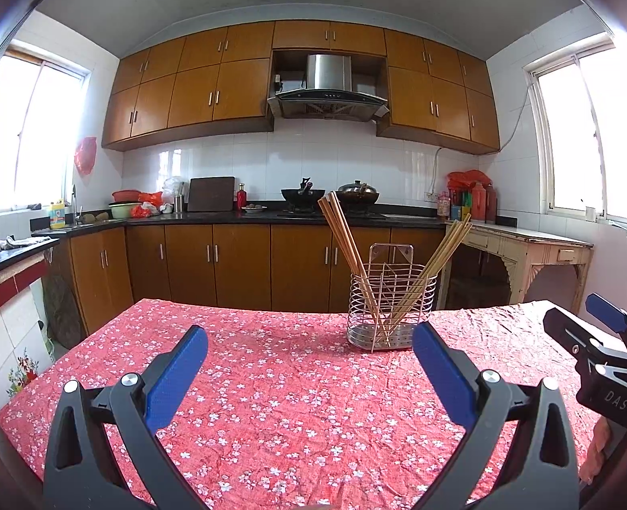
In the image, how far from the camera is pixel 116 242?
1342mm

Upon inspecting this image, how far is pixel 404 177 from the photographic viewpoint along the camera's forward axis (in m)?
1.987

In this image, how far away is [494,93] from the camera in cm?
146.2

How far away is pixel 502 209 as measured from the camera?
1.680 m

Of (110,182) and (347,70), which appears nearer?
(347,70)

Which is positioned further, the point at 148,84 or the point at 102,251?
the point at 148,84

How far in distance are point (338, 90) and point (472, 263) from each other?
154.6 cm

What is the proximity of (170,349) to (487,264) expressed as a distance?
6.364ft

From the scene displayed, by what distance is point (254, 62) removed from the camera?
4.636 feet

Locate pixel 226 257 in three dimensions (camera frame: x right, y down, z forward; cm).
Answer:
(-54.8, 1.4, 150.4)

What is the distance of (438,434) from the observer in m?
0.195

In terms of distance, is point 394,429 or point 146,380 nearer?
point 146,380

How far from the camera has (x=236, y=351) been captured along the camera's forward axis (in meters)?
0.363

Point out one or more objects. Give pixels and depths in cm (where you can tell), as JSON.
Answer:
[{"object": "dark counter", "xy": [231, 218], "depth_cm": 146.7}, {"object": "metal wire utensil holder", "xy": [388, 308]}, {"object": "red flowered cloth", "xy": [280, 395], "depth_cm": 27.5}]

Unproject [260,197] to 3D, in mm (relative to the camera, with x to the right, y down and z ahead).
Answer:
(-443, -479, 1989)

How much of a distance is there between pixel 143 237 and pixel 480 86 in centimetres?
307.0

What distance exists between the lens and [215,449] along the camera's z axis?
0.176 meters

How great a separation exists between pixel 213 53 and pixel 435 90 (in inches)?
71.14
